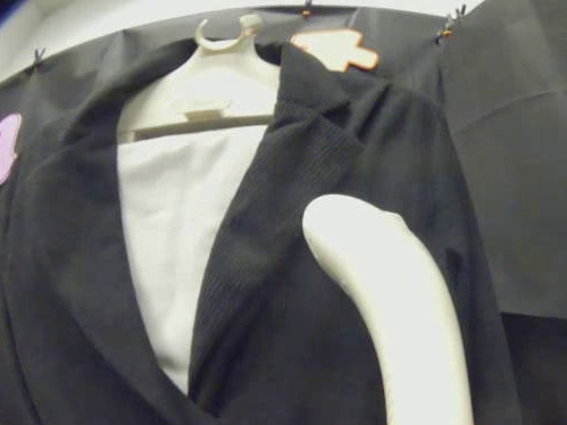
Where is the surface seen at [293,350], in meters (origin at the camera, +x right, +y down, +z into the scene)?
(0.002, 0.085, 0.190)

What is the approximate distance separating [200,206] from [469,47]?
723mm

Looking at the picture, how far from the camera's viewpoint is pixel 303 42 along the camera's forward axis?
2.491 feet

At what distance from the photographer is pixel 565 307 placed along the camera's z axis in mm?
346

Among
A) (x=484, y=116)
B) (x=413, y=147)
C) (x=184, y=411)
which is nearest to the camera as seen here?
(x=184, y=411)

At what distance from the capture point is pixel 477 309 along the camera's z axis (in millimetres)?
207

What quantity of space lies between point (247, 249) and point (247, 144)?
0.256 ft

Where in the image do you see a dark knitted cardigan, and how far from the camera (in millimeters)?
(293, 305), 196 millimeters

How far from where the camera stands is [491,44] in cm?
57.4

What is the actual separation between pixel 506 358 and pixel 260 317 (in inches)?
7.02

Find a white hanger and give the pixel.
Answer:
[214, 84]

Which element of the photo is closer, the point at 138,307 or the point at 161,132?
the point at 138,307

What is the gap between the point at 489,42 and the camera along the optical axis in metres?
0.583

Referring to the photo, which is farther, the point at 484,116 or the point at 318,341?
the point at 484,116

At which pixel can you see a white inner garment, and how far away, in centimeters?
(174, 214), 22.5 centimeters

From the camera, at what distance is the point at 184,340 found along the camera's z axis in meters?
0.199

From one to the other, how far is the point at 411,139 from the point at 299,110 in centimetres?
7.8

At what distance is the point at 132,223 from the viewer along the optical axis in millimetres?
225

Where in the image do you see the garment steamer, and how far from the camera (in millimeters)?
(413, 373), 99 millimeters

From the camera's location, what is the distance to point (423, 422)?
0.286ft

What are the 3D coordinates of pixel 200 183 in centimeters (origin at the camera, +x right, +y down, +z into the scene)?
(-5.4, -2.2, 22.8)
